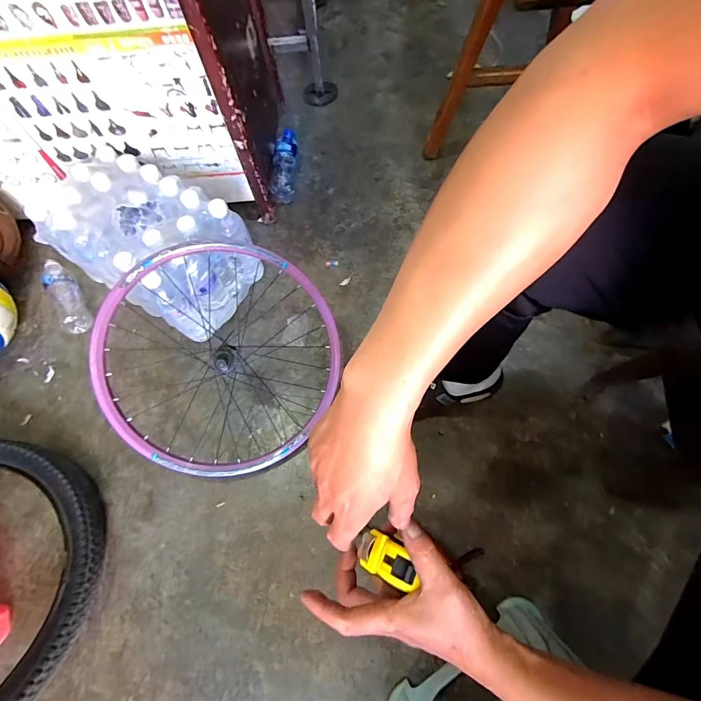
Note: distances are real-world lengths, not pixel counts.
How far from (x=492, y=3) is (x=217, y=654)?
48.69 inches

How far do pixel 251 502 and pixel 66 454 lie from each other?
1.300 feet

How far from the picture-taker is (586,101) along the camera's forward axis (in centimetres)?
18.4

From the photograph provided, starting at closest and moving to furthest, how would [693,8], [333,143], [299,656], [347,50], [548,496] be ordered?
1. [693,8]
2. [299,656]
3. [548,496]
4. [333,143]
5. [347,50]

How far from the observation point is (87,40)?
604 mm

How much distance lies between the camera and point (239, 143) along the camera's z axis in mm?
715

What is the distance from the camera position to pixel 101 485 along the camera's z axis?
703 mm

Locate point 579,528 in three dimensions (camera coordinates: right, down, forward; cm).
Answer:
(39.0, 30.4, 62.3)

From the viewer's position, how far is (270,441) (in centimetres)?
71.7

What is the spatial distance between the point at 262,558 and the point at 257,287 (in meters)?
0.563

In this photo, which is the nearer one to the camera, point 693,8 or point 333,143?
point 693,8

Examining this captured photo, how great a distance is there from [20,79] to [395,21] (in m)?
1.141

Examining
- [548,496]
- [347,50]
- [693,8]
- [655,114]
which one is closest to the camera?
[693,8]

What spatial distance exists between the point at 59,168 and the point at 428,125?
923 mm

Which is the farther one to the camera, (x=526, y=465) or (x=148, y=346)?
(x=148, y=346)

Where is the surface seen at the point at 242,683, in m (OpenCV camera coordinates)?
(-0.170, 0.525, 0.577)

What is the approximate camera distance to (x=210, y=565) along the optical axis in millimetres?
640

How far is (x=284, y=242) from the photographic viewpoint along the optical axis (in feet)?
2.964

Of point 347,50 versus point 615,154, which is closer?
point 615,154

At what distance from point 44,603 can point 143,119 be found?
90.3 cm

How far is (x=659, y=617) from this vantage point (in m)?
0.554

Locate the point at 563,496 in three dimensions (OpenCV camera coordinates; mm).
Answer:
(377, 258, 647)

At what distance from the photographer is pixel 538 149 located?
0.196m
